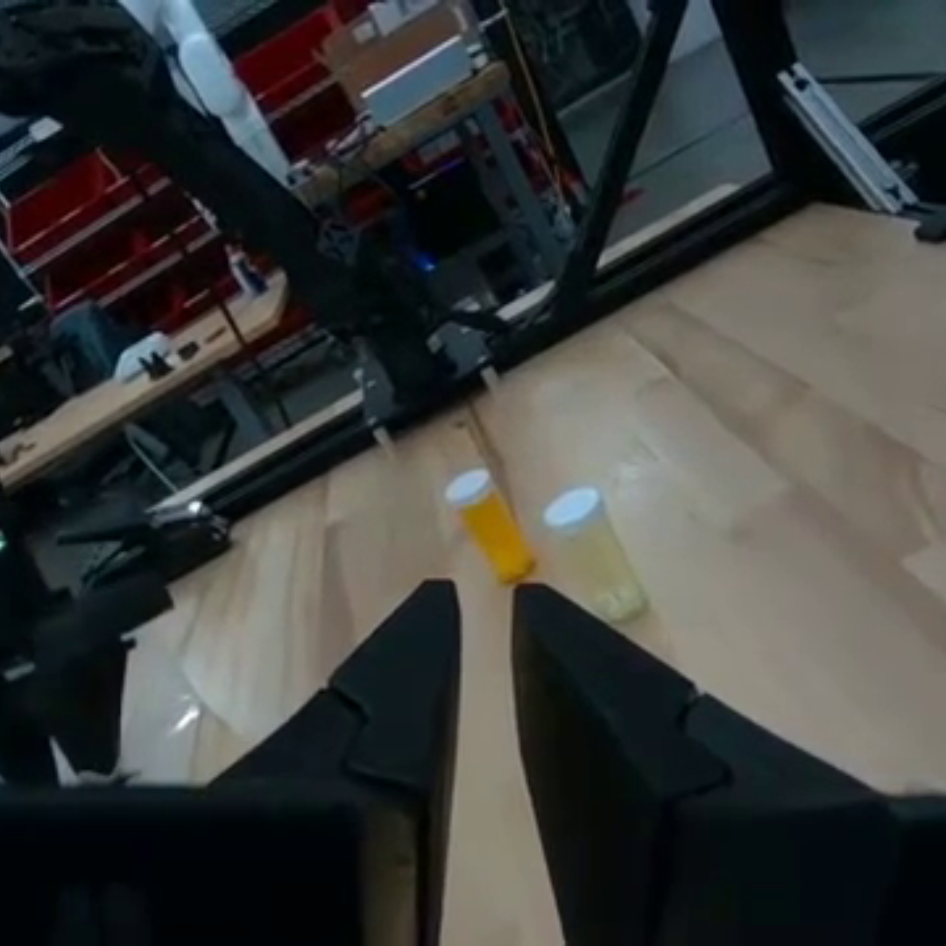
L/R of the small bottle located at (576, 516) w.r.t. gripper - right
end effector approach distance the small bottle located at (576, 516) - 0.250 m
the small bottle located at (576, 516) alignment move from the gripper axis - 0.057 m to the right, 0.087 m down
